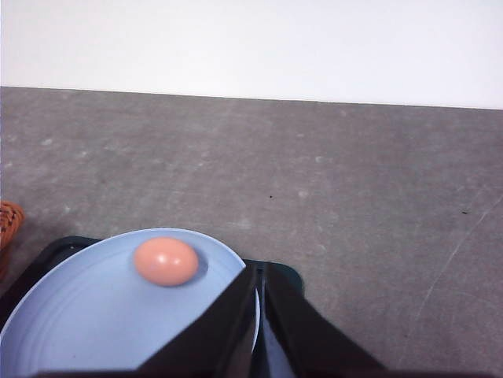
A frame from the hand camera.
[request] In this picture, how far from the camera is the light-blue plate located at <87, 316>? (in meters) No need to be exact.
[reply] Roughly 0.31 m from the viewpoint.
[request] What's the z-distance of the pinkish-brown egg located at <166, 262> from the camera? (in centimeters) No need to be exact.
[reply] Around 31 cm.
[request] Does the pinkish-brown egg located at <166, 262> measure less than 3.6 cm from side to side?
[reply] No.
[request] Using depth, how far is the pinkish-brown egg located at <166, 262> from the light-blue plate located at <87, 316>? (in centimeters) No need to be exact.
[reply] 8 cm
